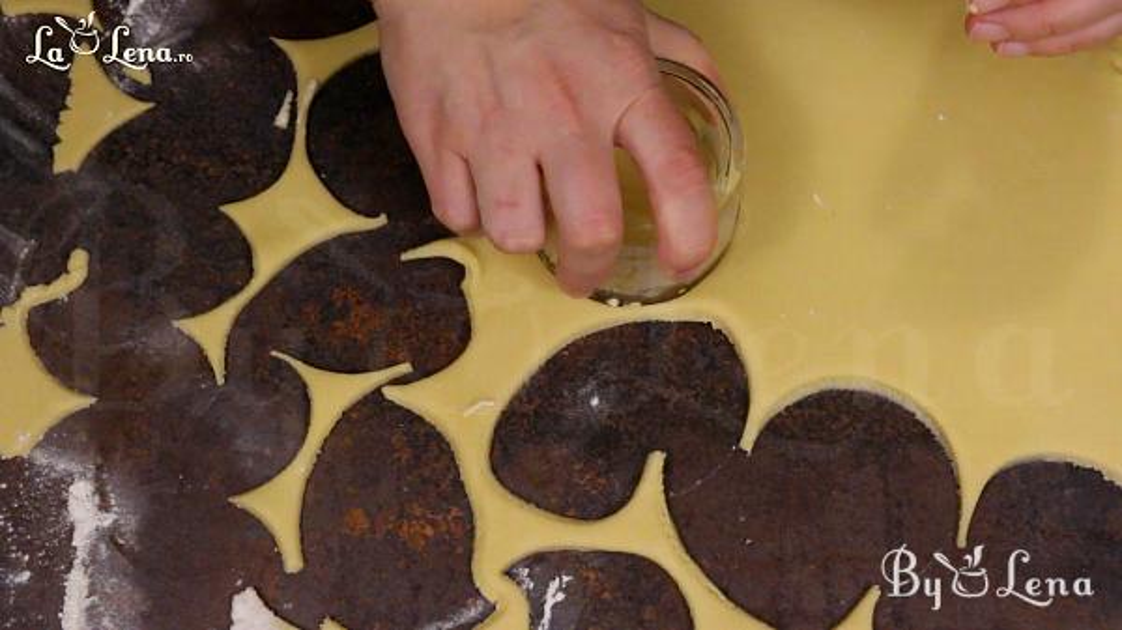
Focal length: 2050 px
[INFO] range to the clear glass jar at column 636, row 204: 0.64 metres
[INFO] viewer distance to point column 300, row 14: 0.70 metres
[INFO] estimated 3D distance, point column 457, row 98 to the clear glass jar at column 636, row 204: 0.07 metres
